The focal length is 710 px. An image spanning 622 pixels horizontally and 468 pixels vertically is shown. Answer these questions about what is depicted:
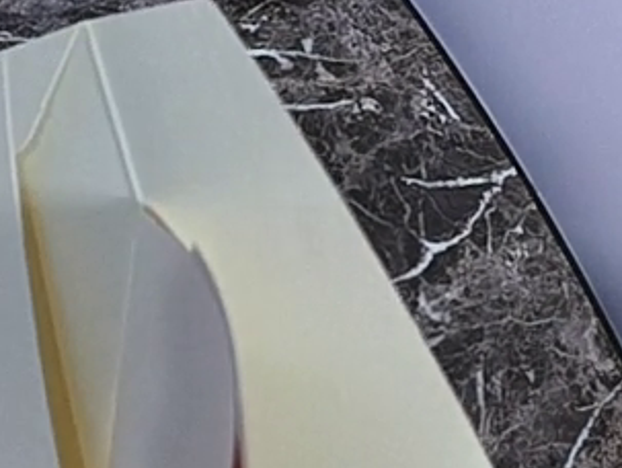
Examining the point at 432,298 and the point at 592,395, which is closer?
the point at 432,298

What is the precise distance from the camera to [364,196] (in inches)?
16.48

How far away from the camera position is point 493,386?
406 millimetres

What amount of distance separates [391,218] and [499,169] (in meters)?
0.125

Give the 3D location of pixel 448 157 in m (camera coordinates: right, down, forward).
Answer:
(0.095, -0.052, 0.476)

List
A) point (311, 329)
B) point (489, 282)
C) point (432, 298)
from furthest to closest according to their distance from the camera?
point (489, 282), point (432, 298), point (311, 329)

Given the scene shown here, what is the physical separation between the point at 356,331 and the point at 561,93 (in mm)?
517

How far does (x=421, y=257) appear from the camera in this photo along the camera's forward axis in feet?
1.379

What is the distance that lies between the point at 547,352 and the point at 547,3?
10.87 inches

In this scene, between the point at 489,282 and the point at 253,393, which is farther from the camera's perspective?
the point at 489,282

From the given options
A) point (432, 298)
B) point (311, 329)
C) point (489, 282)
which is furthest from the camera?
point (489, 282)

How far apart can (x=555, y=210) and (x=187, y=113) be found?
540 millimetres

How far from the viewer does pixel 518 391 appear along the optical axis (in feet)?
1.360

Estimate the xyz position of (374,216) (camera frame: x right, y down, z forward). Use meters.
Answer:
(0.037, -0.010, 0.415)

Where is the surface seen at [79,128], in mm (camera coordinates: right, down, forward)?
(-31, -14, 90)

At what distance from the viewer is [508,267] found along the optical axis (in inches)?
18.01

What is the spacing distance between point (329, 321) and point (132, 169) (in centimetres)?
3.2

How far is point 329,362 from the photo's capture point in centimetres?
8.6

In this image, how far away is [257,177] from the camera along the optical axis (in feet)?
0.271

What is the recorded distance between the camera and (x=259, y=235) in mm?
85

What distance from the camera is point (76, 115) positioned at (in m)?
0.090

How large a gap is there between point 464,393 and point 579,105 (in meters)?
0.271
